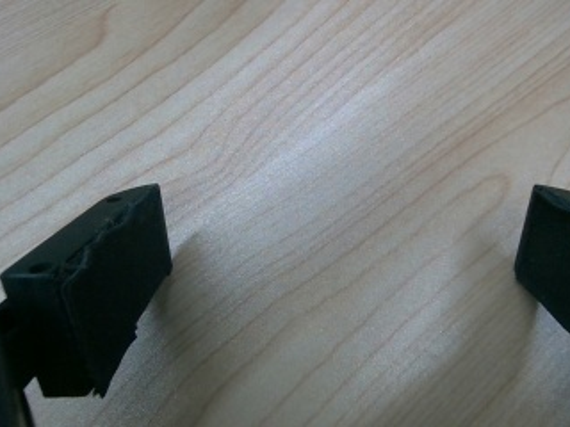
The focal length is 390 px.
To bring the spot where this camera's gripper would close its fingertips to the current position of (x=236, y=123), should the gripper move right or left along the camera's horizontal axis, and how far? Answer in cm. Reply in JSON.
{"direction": "left", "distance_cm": 3.3}

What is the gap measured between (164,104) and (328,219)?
6.2cm

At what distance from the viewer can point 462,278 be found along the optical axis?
0.308 ft

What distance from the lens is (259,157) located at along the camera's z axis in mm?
111

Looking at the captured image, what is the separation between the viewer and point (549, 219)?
7.5 centimetres

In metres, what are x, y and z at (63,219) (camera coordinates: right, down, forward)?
(-0.058, 0.002, 0.106)

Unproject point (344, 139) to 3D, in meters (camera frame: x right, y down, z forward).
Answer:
(0.018, -0.021, 0.111)

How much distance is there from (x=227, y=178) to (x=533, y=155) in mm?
88

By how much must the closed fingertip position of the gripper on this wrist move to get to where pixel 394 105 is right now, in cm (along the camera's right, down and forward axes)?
(1.4, -3.9, 0.4)

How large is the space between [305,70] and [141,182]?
0.198 ft

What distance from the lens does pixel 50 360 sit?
6.3cm

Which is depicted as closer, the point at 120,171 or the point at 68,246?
the point at 68,246

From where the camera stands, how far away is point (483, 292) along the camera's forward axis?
92 mm

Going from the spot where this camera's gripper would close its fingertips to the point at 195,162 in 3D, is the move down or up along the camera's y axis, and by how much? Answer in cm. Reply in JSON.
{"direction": "up", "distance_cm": 2.1}

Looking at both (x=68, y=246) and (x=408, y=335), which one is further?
(x=408, y=335)

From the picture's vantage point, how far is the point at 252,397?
0.285 ft

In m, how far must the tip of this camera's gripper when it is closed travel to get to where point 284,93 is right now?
0.05

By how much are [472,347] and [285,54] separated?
3.98 inches

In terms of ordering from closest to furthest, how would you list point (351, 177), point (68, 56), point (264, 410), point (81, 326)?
point (81, 326), point (264, 410), point (351, 177), point (68, 56)

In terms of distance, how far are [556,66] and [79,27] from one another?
0.16 meters

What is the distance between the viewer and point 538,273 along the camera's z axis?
0.258 ft

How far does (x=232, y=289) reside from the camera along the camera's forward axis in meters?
0.10

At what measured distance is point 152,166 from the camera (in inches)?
4.38

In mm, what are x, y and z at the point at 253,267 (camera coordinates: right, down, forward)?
(-8, 14, 98)

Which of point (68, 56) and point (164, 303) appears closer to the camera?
point (164, 303)

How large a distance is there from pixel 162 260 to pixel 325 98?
67 mm

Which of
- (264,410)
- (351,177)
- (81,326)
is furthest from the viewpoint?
(351,177)
